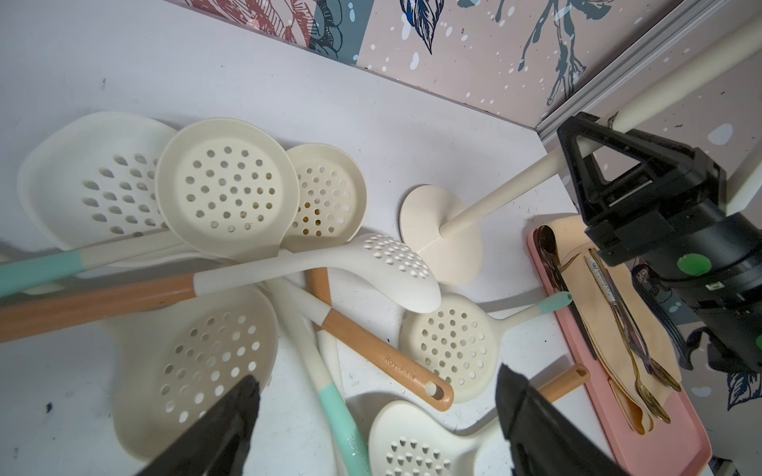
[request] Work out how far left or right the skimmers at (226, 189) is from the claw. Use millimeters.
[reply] Should be 125 mm to the left.
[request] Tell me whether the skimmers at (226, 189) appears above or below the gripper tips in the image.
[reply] The skimmers at (226, 189) appears above the gripper tips in the image.
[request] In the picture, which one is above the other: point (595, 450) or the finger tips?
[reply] The finger tips appear above point (595, 450) in the picture.
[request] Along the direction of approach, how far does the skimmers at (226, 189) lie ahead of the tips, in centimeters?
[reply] 14.9 cm along the approach axis.
